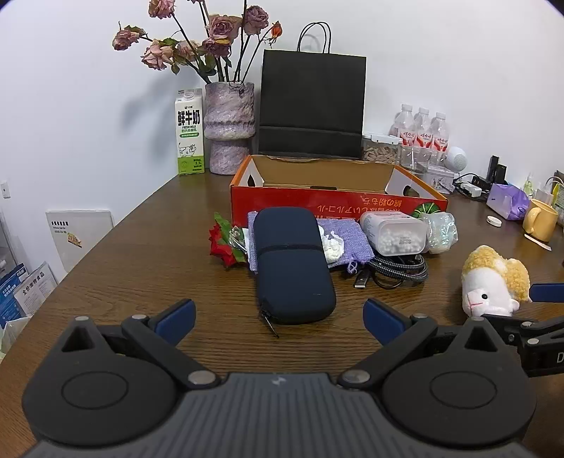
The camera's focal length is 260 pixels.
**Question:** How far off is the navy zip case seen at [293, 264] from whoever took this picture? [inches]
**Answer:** 10.0

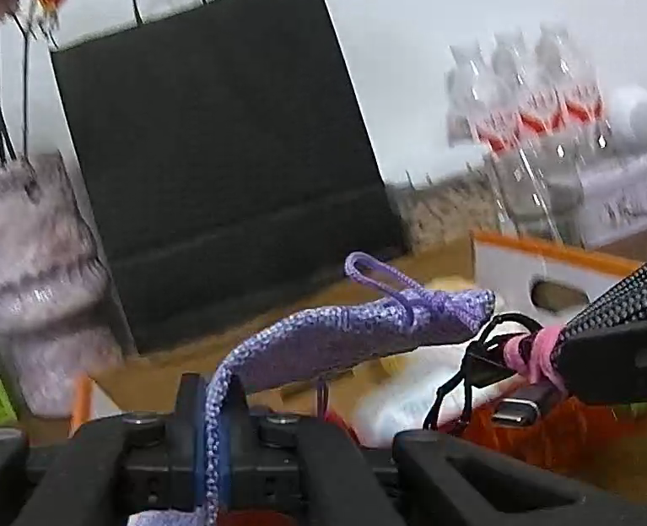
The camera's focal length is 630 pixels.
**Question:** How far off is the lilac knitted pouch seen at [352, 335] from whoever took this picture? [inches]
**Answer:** 5.5

